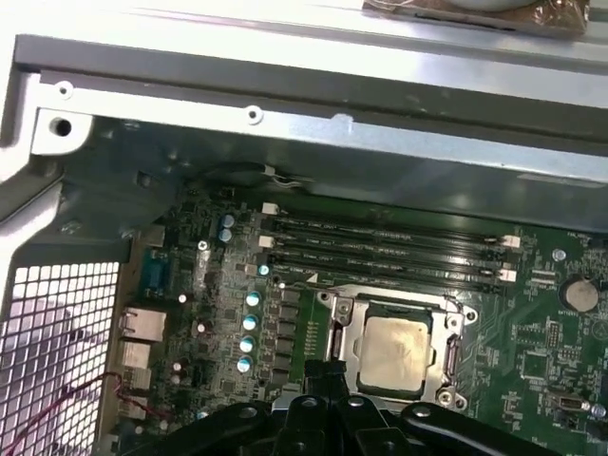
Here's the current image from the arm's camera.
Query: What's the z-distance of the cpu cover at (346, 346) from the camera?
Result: 23.3 centimeters
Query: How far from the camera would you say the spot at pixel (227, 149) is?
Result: 16.7 centimeters
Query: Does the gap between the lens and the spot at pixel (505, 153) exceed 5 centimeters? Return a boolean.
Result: true
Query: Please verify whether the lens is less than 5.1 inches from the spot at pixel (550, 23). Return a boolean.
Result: false
